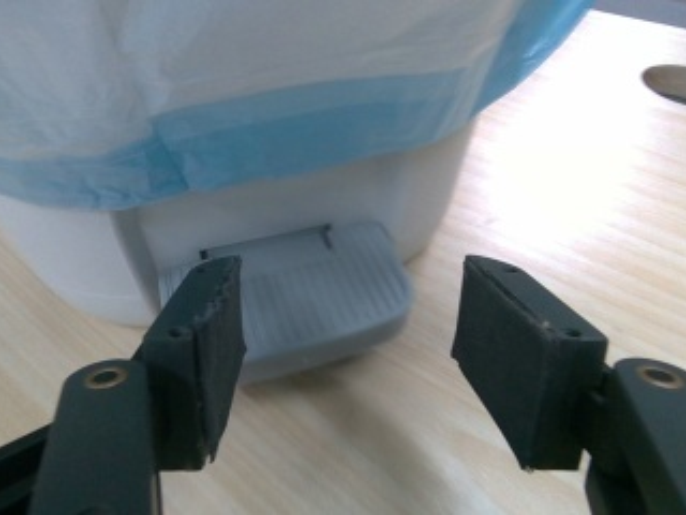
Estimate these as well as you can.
What's the range from the camera to the grey pedal located at 305,295?
Options: 23.3 cm | 13.0 cm
Answer: 13.0 cm
What's the range from the camera to the point at 86,464?
Options: 10.6 cm | 4.9 cm
Answer: 4.9 cm
What's the range from the camera to the point at 558,355?
Options: 12.1 cm | 7.2 cm
Answer: 7.2 cm
